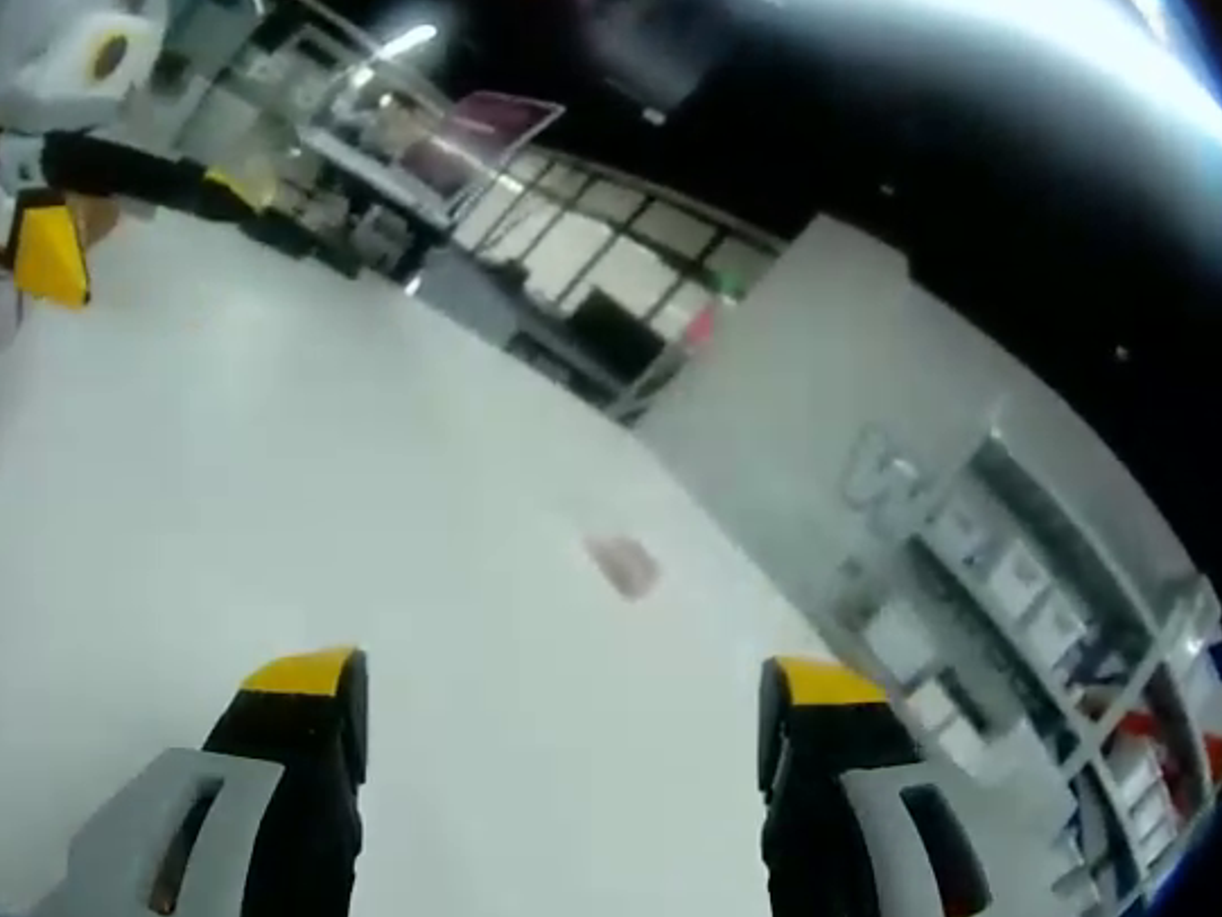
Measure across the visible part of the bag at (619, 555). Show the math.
True size ≈ 7.4 cm
Edges: (602, 536), (650, 590)
Apparent size = √((650 − 602)² + (590 − 536)²) = 72 px
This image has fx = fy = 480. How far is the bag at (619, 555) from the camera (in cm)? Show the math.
Distance = focal length × true size ÷ apparent size = 480 × 7.4 ÷ 72 = 49.3 cm
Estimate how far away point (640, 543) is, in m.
0.557
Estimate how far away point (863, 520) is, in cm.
201.9
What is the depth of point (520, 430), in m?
0.592
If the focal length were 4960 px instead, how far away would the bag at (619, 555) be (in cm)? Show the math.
Distance = focal length × true size ÷ apparent size = 4960 × 7.4 ÷ 72 = 509.8 cm
